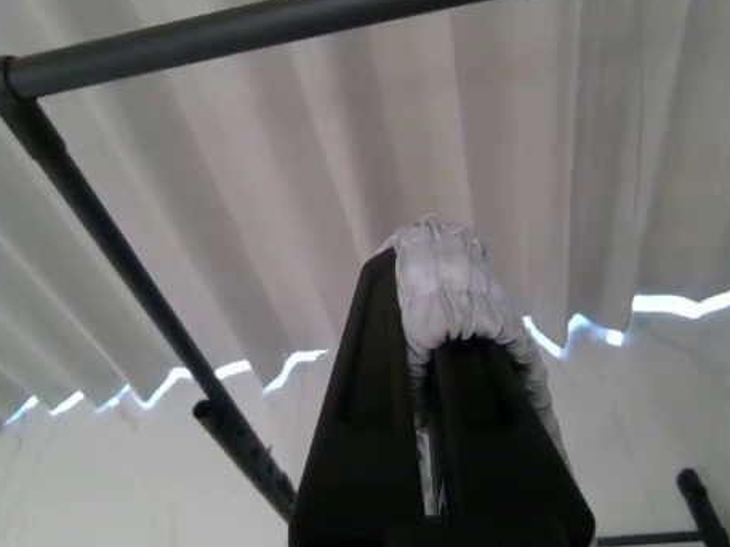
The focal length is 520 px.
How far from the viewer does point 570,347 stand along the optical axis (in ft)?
4.554

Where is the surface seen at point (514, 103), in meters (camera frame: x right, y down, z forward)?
(0.291, -0.331, 1.009)

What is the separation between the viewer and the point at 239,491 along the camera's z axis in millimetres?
1300

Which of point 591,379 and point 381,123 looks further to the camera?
point 591,379

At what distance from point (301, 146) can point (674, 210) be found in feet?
2.764

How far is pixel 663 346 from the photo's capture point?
1331 millimetres

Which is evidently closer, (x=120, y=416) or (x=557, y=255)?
(x=557, y=255)

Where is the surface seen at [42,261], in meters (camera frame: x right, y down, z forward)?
(-0.802, -0.029, 1.268)

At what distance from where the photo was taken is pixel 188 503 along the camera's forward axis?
130.5cm

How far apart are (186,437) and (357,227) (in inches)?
31.12

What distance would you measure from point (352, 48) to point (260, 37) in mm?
693

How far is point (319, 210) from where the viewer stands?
1213 millimetres

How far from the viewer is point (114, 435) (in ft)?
4.940

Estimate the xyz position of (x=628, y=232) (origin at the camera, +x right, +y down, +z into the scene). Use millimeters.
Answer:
(588, -90, 1152)

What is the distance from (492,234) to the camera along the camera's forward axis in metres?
1.220

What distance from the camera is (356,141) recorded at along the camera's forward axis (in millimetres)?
1064

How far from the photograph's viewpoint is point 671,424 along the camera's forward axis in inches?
46.64

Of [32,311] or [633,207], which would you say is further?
[32,311]

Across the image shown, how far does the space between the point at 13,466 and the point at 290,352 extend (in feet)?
2.921

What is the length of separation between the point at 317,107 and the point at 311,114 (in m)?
0.026

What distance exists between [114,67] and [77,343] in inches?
54.41
